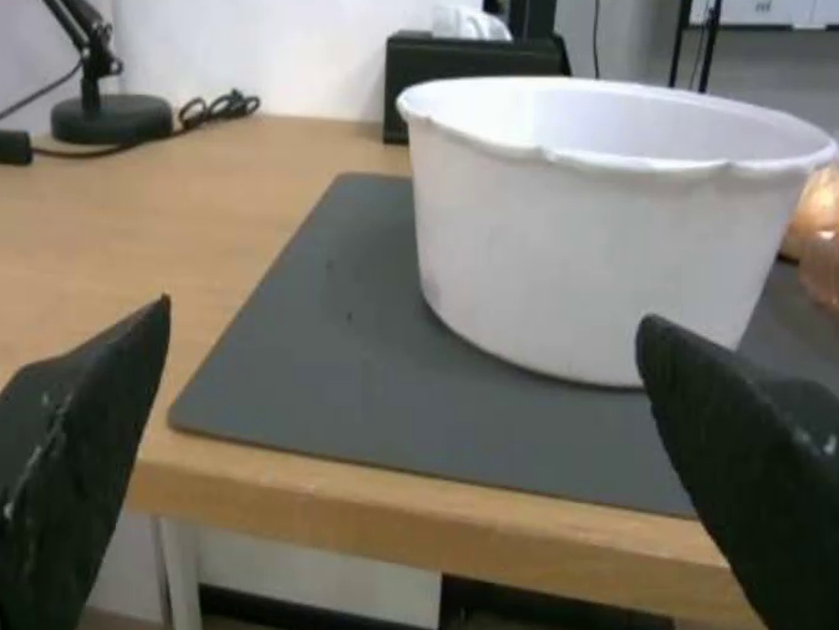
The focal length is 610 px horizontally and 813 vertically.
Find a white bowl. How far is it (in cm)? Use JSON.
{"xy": [585, 207], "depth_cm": 27.2}
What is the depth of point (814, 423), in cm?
8.6
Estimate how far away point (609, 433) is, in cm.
29.2
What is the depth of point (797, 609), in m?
0.086
